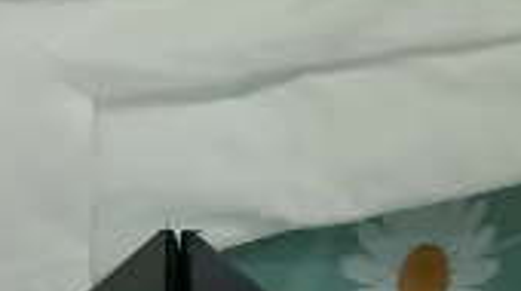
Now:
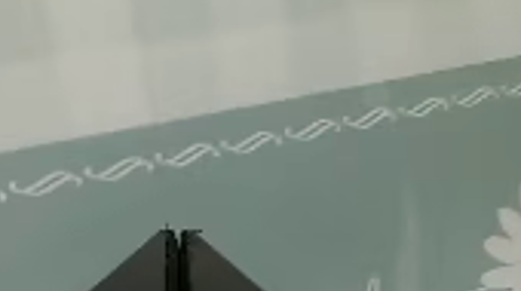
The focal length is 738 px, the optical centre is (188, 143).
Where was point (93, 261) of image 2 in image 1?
out of view
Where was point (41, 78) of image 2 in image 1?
out of view
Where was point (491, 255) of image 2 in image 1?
[351, 276]
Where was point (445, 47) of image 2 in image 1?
[286, 41]
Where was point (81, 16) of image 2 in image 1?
out of view
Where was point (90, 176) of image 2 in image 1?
out of view
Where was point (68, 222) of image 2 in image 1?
out of view
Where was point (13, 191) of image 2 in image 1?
out of view
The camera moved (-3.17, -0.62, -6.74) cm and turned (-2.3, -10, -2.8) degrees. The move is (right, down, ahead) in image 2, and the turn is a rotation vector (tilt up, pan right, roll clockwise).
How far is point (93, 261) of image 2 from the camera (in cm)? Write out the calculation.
Same point in image 1: out of view, so can't triangulate
Estimated depth: about 34.7 cm
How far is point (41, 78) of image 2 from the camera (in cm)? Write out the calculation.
Same point in image 1: out of view, so can't triangulate
Estimated depth: about 33.2 cm
